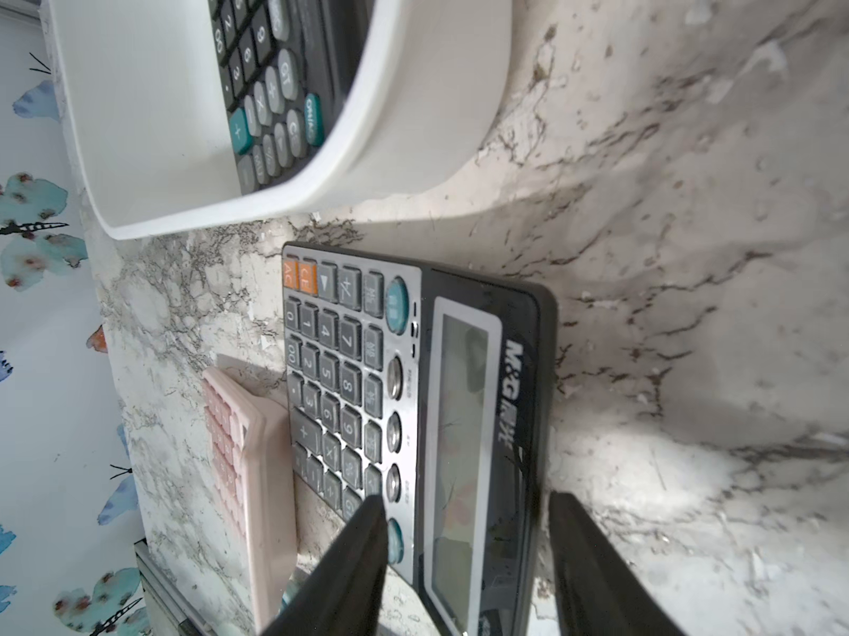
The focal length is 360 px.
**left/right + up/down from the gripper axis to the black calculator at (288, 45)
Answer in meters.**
You'd move 0.063 meters left and 0.112 meters up.

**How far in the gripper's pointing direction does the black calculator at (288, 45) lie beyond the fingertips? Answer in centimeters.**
That'd be 9.4 centimeters.

